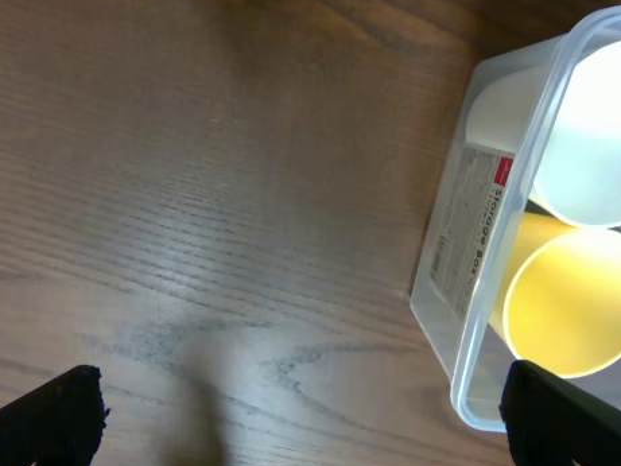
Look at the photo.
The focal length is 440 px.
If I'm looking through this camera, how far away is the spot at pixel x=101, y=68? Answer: about 23.0 cm
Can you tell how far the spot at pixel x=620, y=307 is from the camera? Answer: about 22.2 cm
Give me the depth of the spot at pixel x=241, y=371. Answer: about 29.7 cm
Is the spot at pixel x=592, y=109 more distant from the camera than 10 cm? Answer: yep
